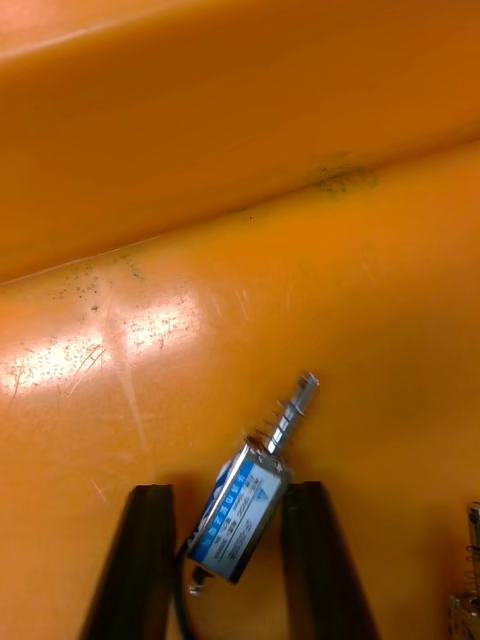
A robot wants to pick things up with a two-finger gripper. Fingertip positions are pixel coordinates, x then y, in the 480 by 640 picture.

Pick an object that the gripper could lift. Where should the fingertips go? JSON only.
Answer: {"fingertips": [[182, 453], [303, 546]]}

